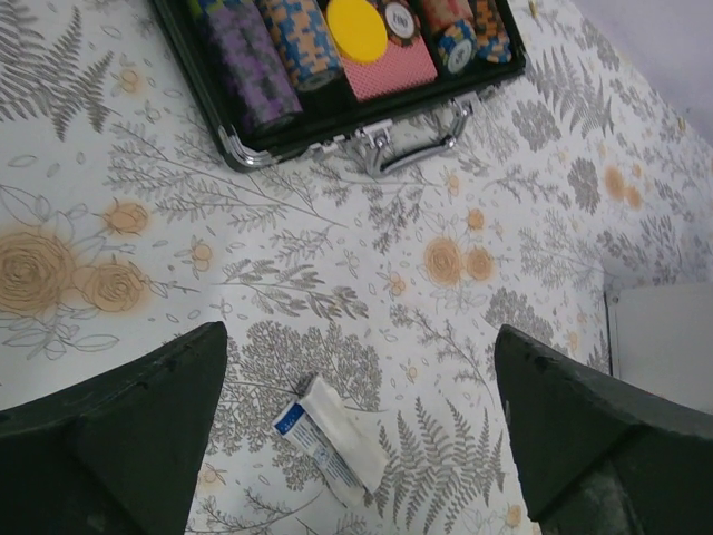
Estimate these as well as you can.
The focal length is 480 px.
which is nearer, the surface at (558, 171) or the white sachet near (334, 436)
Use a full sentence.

Of the two, the surface at (558, 171) and the white sachet near (334, 436), the one nearest the camera is the white sachet near (334, 436).

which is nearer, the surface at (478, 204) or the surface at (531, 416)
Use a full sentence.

Of the two, the surface at (478, 204) and the surface at (531, 416), the one nearest the camera is the surface at (531, 416).

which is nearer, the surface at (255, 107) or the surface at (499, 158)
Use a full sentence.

Of the two, the surface at (255, 107) and the surface at (499, 158), the one nearest the camera is the surface at (255, 107).

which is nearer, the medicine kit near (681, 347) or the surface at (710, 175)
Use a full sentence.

Of the two, the medicine kit near (681, 347) and the surface at (710, 175), the one nearest the camera is the medicine kit near (681, 347).

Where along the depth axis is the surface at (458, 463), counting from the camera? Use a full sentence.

The camera is separated from the surface at (458, 463) by 371 mm.

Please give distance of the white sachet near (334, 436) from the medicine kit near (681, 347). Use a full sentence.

The distance from the white sachet near (334, 436) to the medicine kit near (681, 347) is 345 mm.

